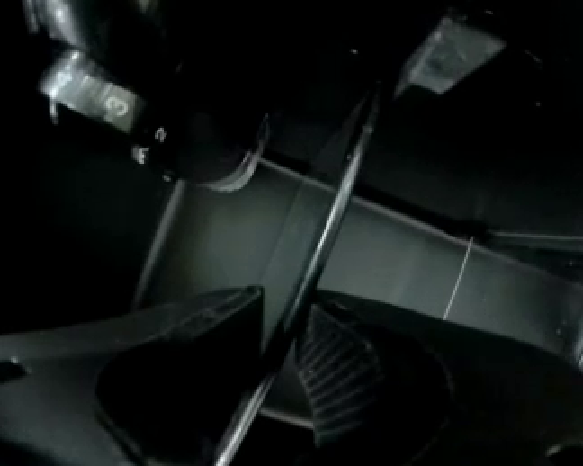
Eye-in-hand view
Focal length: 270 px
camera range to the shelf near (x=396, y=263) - 30.4 centimetres
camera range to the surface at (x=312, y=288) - 10.7 centimetres
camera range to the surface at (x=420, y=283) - 30.6 centimetres
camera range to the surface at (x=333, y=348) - 9.3 centimetres
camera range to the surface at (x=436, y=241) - 29.8 centimetres
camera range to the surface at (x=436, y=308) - 30.8 centimetres
